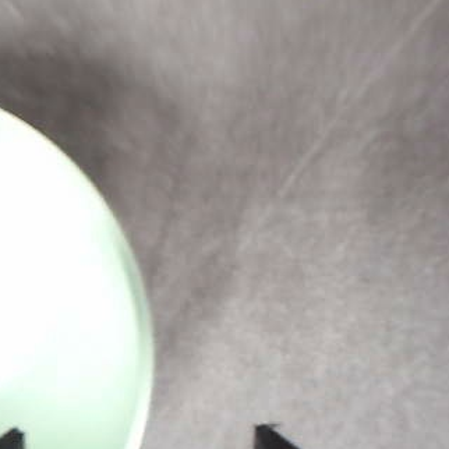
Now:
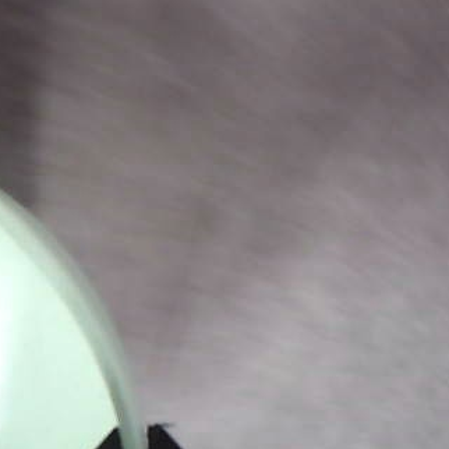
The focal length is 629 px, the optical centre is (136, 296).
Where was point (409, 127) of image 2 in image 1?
[323, 171]
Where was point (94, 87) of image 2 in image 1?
hidden
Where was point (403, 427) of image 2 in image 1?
out of view
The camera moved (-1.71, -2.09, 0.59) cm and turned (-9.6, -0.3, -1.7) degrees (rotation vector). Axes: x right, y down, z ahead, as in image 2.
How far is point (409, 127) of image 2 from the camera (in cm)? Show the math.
Same point in image 1: (323, 171)
Lens distortion: small
Corrected for the turn = (323, 171) rotated by (9.6, 0.3, 1.7) degrees = (341, 62)
Parallax in x = 341 − 409 = -68 px
Pixels from centre = 341 − 136 = 205 px
Depth = (focal length × move right − pixels from centre × move ahead) / parallax = (629 × (-1.71) − 205 × 0.59) / (-68) = (-1075.59 − 120.95) / (-68) = -1196.54 / (-68) = 17.6 cm
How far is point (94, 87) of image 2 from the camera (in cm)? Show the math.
Same point in image 1: hidden, so can't triangulate
Estimated depth ≈ 18.6 cm
